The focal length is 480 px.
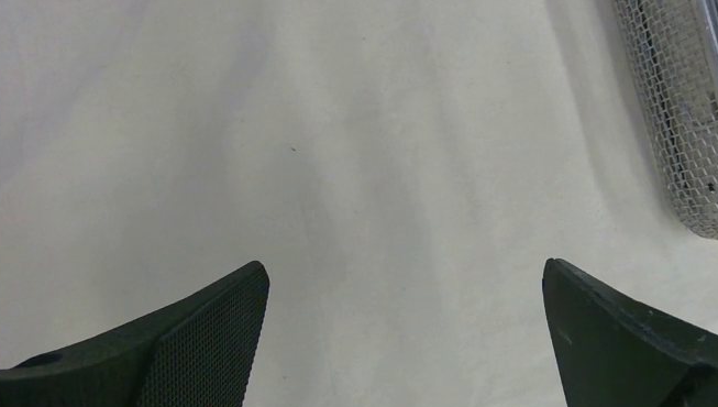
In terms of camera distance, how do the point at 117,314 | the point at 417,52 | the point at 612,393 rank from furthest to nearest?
the point at 417,52, the point at 117,314, the point at 612,393

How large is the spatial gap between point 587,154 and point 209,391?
0.814ft

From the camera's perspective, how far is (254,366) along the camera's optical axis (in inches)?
9.94

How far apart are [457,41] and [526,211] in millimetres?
107

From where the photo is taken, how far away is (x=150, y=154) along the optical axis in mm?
258

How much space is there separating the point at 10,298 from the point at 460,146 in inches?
9.58

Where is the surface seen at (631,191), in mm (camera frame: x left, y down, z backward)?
(-166, -7, -273)

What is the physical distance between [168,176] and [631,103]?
271mm

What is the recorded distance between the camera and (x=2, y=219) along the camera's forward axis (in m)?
0.251

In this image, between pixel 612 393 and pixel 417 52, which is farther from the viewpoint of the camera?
pixel 417 52

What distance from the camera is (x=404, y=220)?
0.864 ft

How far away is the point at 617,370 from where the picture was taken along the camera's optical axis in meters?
0.091

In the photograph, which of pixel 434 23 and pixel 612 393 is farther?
pixel 434 23

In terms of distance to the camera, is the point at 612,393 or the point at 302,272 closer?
the point at 612,393

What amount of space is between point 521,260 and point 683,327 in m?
0.184

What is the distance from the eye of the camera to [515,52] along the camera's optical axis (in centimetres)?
27.5

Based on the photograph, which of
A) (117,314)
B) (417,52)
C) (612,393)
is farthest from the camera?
(417,52)

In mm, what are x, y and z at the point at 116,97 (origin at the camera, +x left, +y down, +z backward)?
(125, -55, -259)

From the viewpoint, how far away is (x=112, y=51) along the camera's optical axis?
261 mm

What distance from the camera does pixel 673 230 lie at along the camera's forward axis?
0.896 ft

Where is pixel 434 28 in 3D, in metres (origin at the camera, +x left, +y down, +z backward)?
(-0.044, -0.102, -0.273)

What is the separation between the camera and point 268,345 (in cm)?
25.4

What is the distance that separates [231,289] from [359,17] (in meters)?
0.199
